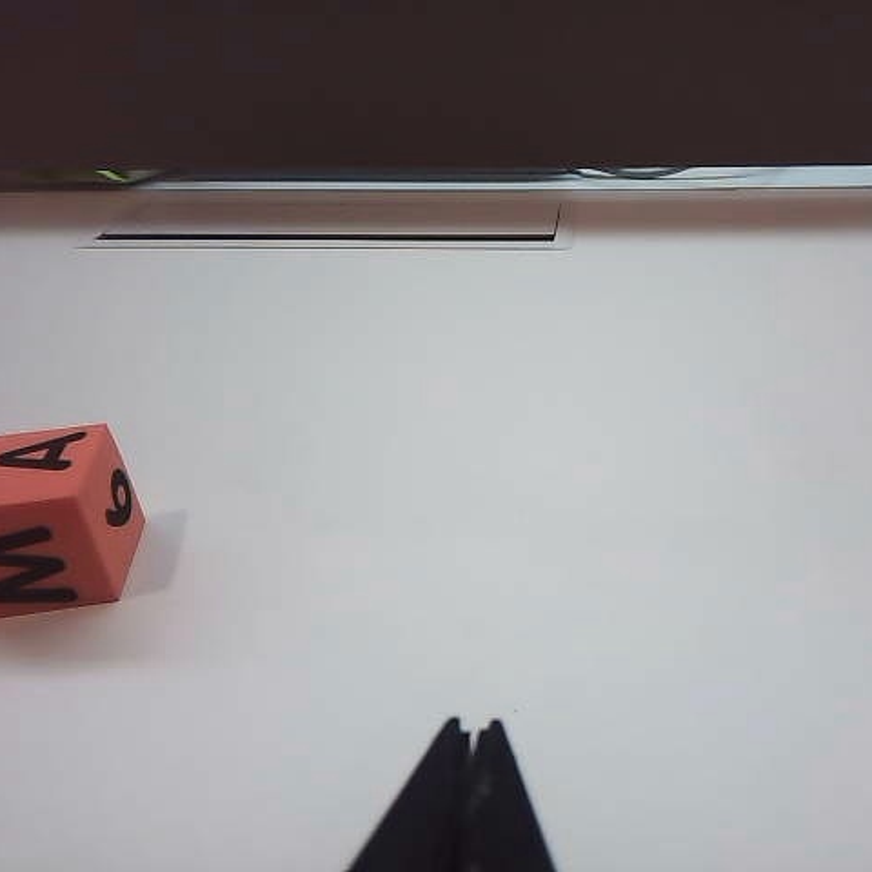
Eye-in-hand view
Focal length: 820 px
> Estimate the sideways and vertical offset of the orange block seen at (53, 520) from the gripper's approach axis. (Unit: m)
left 0.168 meters, then down 0.095 meters
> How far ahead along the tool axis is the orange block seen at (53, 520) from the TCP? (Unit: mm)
165 millimeters
